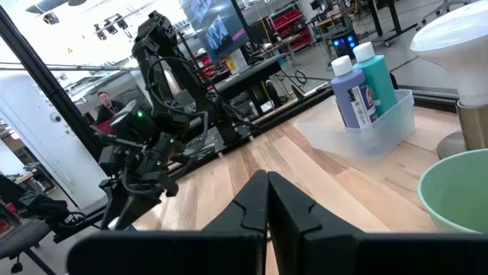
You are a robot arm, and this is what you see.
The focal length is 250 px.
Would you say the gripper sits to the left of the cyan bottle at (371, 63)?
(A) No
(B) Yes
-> B
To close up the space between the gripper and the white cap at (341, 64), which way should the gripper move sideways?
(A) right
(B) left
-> A
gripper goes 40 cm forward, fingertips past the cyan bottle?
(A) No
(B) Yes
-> B
